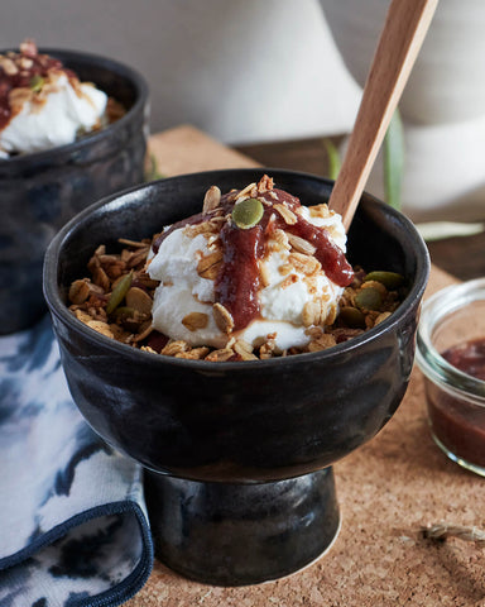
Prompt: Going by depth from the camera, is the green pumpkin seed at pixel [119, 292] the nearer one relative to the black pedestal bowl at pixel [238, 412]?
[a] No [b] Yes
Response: [a]

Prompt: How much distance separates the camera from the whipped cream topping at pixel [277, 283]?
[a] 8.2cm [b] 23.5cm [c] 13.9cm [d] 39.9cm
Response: [d]

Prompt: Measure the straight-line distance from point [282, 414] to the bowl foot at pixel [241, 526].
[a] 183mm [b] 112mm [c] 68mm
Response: [c]

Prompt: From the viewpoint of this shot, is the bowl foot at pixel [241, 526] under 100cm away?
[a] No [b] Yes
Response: [b]

